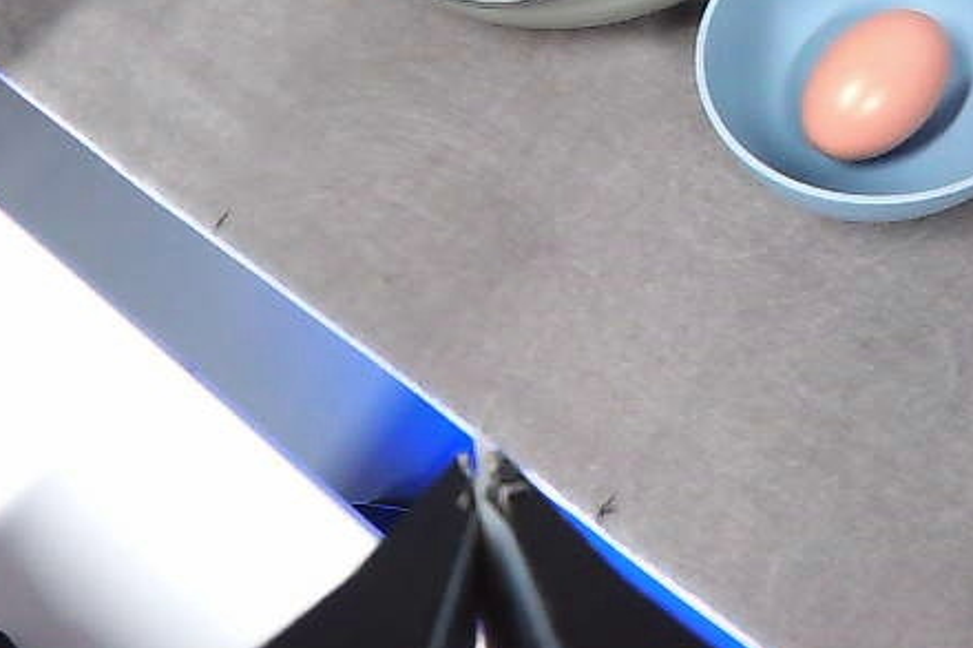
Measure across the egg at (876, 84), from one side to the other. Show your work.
Physical size ≈ 4.2 cm
Edges: (835, 42), (919, 127)
Apparent size = √((919 - 835)² + (127 - 42)²) = 120 px
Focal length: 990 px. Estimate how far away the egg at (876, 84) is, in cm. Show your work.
Distance = focal length · physical size / apparent size = 990 · 4.2 / 120 = 34.6 cm
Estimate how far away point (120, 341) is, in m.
0.448
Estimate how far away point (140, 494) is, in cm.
41.7
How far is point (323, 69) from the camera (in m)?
0.467
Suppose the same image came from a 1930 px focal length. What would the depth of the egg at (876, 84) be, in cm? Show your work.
Distance = focal length · physical size / apparent size = 1930 · 4.2 / 120 = 67.5 cm
